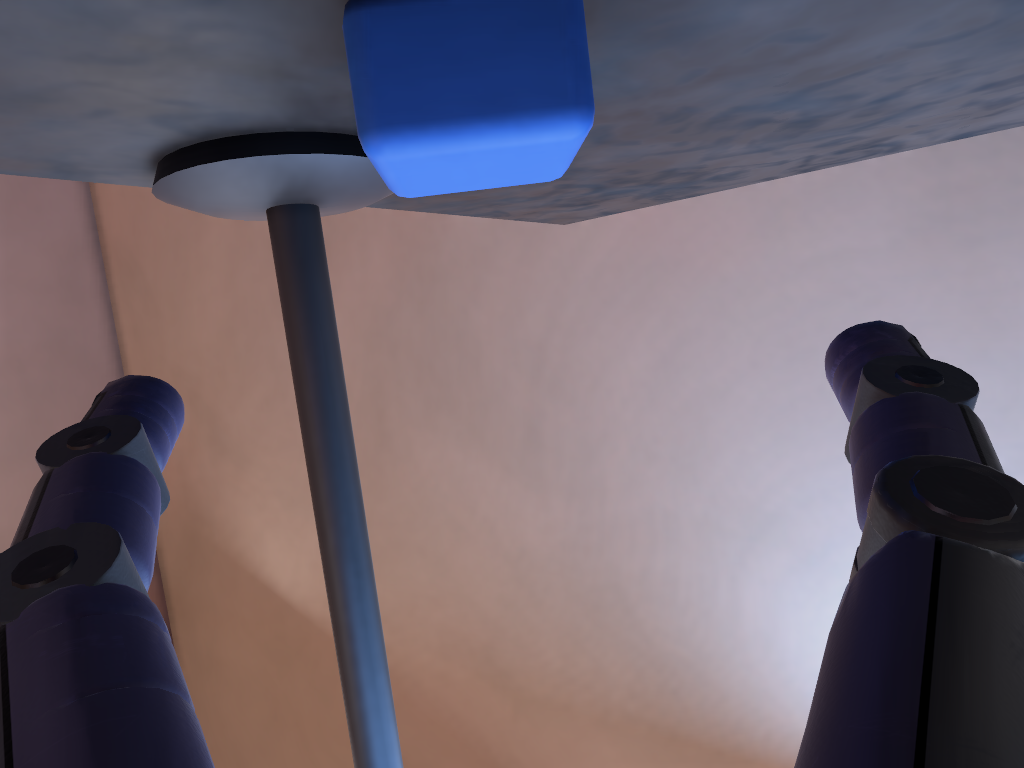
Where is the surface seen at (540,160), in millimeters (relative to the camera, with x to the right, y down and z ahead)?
(7, -52, 151)

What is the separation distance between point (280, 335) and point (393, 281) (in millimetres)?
319

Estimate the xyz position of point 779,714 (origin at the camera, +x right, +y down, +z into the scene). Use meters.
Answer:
(0.326, 0.402, 0.798)

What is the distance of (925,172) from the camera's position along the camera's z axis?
633mm

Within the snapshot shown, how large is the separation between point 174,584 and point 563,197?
1.63 metres

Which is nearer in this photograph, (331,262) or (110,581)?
(110,581)

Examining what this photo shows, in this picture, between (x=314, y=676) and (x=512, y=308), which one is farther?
(x=314, y=676)

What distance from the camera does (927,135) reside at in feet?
1.15

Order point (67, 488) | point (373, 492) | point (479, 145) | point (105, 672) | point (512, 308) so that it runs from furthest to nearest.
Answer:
point (373, 492), point (512, 308), point (479, 145), point (67, 488), point (105, 672)

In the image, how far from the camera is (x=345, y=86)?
0.18 meters

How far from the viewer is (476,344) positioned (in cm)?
97.7

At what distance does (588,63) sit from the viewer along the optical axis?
0.13 meters

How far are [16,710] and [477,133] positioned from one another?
0.12 meters

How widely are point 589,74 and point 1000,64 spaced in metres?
0.20

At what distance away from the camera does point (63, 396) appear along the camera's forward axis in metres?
1.51

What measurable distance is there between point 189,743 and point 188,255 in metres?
1.49

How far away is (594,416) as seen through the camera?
88.1cm

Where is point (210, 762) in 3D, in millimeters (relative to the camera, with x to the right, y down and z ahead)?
(-31, 39, 67)

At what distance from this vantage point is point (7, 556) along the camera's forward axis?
85 millimetres

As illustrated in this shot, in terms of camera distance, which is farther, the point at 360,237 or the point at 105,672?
the point at 360,237

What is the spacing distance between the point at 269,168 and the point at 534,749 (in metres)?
1.05

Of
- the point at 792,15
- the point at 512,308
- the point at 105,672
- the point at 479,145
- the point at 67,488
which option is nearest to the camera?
the point at 105,672

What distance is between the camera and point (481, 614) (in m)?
1.05
